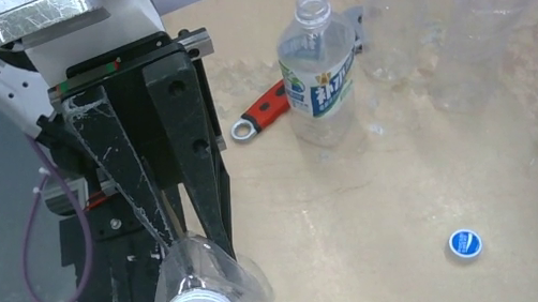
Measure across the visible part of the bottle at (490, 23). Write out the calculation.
Real size ≈ 5.7 cm
Edges: (455, 7), (510, 33)
Apparent size = √((510 − 455)² + (33 − 7)²) = 61 px
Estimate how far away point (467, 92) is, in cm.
49.7
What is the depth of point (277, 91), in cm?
59.6
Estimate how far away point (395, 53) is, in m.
0.53
